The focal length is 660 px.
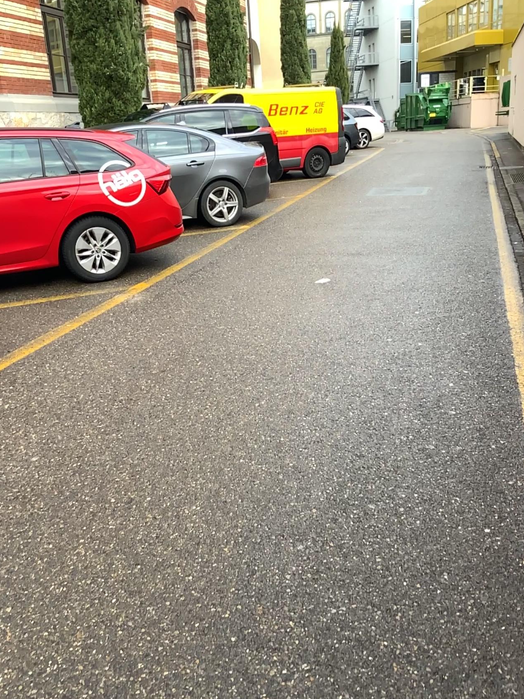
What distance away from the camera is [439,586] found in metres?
2.20

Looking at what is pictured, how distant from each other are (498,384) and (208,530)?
2.01 metres

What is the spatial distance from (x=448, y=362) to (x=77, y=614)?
2.70m

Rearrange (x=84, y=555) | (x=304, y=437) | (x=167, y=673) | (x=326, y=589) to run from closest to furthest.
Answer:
(x=167, y=673)
(x=326, y=589)
(x=84, y=555)
(x=304, y=437)

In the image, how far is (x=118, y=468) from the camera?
3.04 metres

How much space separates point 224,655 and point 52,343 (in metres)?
3.29

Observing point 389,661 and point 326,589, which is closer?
point 389,661

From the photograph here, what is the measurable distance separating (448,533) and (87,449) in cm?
174

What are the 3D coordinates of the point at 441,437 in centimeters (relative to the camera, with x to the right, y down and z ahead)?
(87, 42, 318)

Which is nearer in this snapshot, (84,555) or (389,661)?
(389,661)

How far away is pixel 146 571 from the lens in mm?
2335

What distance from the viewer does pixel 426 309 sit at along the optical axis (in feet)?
16.4

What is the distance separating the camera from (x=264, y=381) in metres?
3.96

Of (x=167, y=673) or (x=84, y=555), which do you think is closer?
(x=167, y=673)

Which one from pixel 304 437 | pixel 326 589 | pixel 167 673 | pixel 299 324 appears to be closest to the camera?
pixel 167 673

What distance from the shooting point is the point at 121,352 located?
4.55 m

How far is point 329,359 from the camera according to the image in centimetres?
423

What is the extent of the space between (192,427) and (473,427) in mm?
1407

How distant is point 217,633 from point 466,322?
3261 mm

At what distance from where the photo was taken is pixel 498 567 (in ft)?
7.43

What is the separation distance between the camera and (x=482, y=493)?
8.88 feet

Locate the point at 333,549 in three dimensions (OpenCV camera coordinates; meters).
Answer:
(0.26, 0.73, 2.41)

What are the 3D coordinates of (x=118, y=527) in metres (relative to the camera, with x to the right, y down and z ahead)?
(-0.56, 0.70, 2.59)
